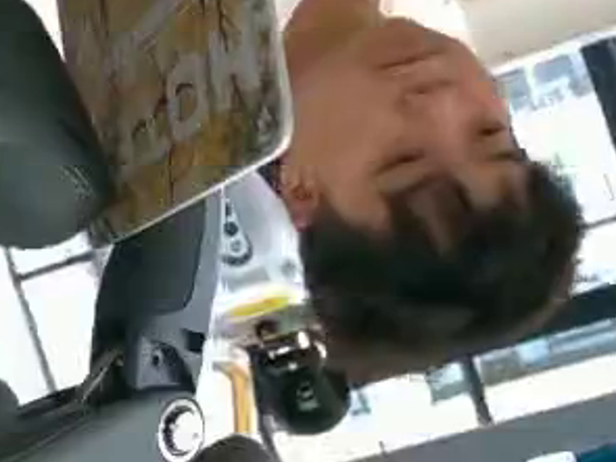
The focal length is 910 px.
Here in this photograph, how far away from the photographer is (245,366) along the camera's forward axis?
195.0 centimetres

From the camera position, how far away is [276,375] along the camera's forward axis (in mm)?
2033

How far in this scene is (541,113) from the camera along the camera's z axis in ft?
16.416

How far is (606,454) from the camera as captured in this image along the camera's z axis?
4.050 m

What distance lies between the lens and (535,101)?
16.395 ft

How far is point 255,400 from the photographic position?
204.7 centimetres

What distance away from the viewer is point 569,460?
4.059 metres

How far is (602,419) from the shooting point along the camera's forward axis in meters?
4.221
